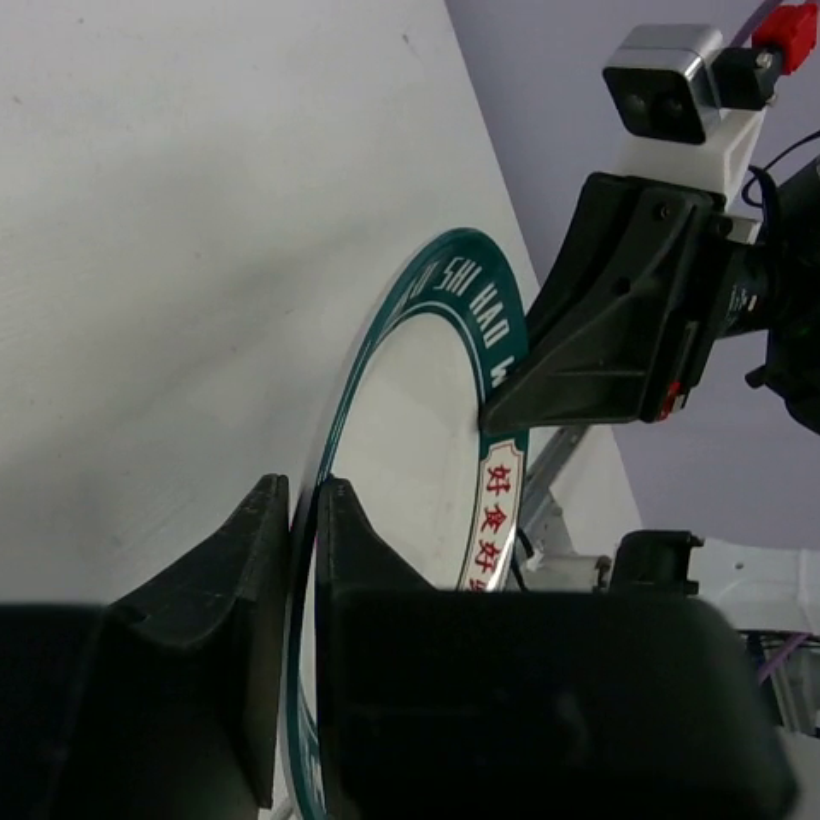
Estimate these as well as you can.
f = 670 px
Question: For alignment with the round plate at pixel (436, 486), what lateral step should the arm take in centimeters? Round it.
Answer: 5 cm right.

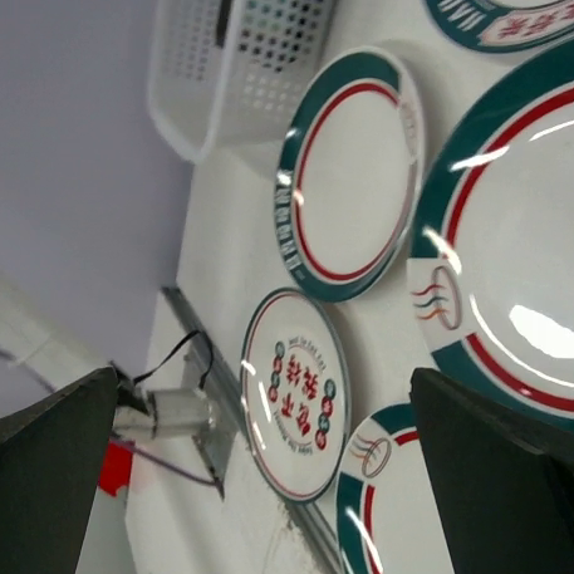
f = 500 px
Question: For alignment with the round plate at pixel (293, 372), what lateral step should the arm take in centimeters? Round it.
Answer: 3 cm right.

